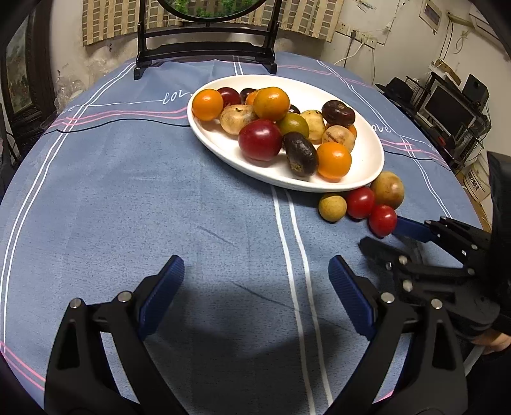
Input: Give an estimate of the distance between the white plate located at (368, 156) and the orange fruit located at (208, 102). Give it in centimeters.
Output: 20.3
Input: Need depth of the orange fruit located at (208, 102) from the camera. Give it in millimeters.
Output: 180
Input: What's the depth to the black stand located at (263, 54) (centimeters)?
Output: 42.4
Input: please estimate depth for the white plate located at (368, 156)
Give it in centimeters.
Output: 22.0
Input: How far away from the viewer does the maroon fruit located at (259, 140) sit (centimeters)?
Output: 16.8
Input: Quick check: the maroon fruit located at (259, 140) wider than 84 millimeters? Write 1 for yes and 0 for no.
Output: 0
